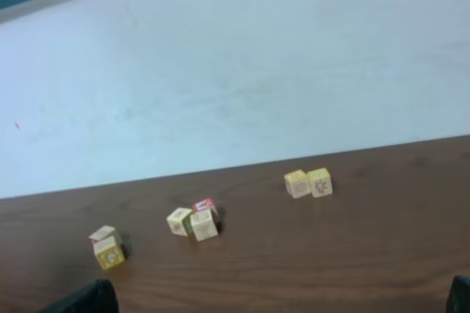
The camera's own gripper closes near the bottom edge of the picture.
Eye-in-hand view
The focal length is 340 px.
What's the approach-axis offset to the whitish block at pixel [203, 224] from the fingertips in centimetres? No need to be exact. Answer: Approximately 32cm
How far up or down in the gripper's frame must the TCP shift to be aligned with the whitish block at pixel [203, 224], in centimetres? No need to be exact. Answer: 17cm down
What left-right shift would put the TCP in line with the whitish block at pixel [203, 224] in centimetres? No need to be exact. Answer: 10cm left
